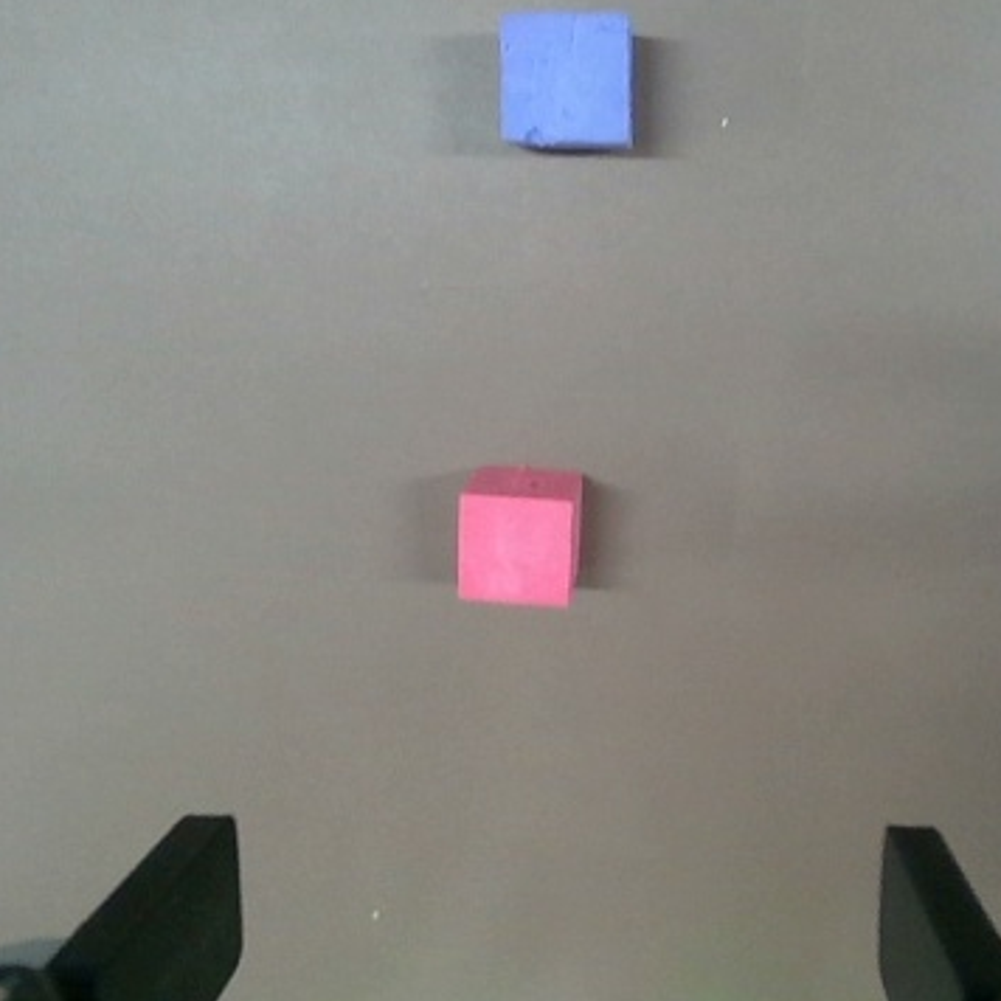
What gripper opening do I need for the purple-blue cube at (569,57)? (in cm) 6.2 centimeters.
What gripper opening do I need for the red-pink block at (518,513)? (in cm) 6.2 centimeters.
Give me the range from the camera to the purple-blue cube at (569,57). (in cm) 51.7 centimeters.
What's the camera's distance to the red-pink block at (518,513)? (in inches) 22.5 inches.
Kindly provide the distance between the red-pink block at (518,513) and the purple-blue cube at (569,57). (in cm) 22.7 centimeters.
